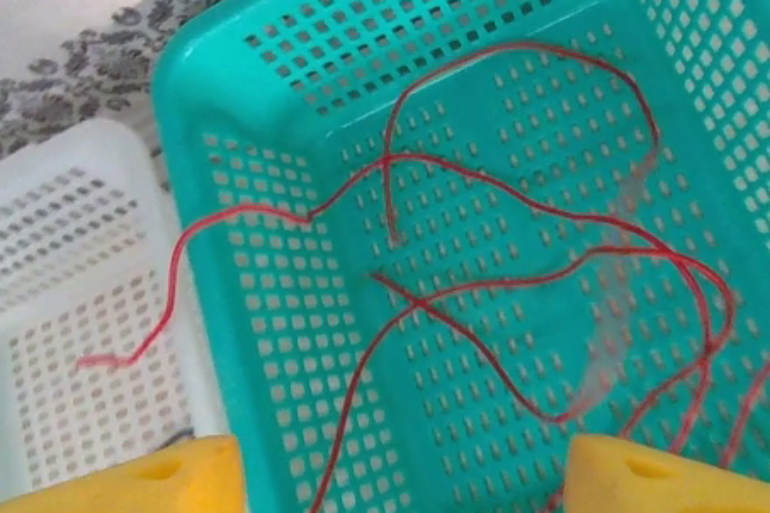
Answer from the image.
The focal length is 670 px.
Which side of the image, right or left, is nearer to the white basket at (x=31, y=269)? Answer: Left
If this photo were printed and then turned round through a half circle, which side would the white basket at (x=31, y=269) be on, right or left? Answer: Right
